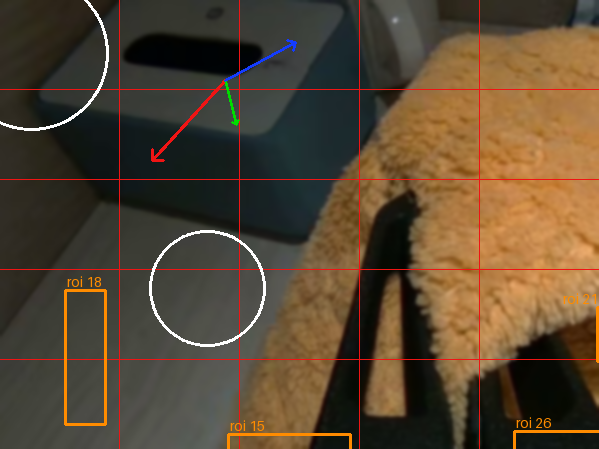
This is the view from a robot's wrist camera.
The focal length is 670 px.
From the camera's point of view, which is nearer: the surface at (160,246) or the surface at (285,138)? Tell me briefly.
That would be the surface at (285,138).
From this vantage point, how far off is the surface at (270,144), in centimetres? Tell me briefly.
Around 33 cm.
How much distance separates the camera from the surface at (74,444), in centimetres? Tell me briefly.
Looks like 36 cm.
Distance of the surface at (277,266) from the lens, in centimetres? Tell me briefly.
Approximately 39 cm.
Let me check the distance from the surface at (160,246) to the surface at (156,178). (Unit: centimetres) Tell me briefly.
Estimated: 5 cm.
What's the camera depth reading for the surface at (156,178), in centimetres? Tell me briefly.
About 41 cm.
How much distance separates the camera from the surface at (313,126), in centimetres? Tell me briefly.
Roughly 36 cm from the viewpoint.
